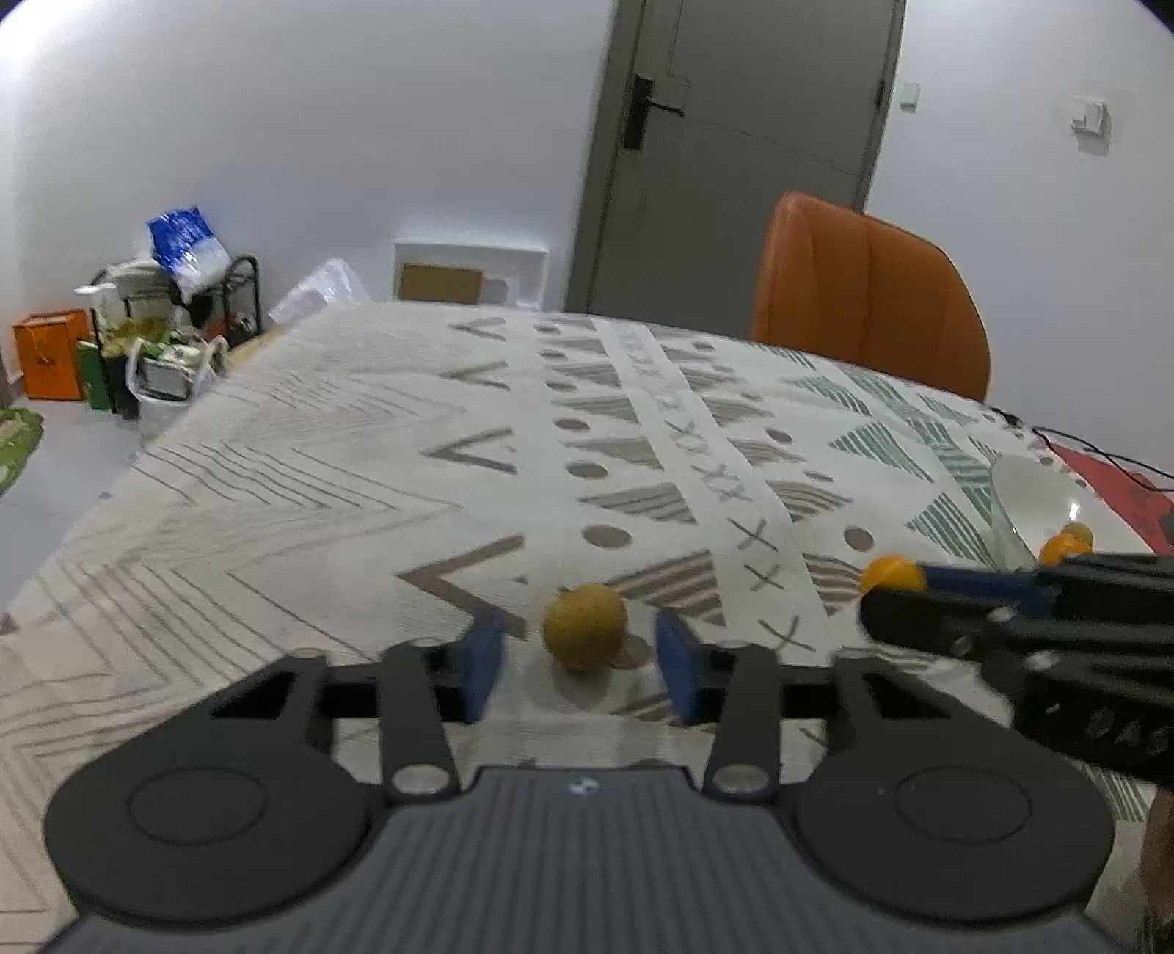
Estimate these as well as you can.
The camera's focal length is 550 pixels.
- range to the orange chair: 69 cm
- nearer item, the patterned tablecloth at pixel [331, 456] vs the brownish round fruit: the brownish round fruit
